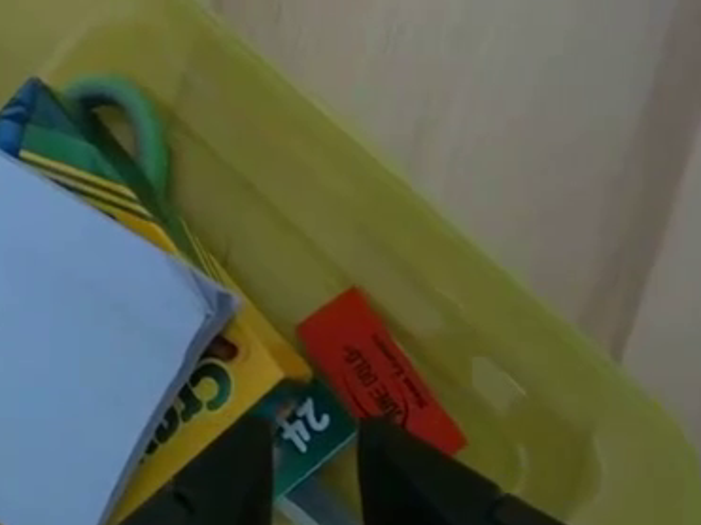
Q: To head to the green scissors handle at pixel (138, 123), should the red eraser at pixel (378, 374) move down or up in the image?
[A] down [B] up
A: B
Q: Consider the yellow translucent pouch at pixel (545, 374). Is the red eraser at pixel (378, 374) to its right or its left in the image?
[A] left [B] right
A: A
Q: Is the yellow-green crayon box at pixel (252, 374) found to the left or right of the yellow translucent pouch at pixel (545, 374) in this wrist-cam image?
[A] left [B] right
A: A
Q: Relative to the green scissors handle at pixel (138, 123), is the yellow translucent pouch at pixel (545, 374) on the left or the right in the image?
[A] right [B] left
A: A
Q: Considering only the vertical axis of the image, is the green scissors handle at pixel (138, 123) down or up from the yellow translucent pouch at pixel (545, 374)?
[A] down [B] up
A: B
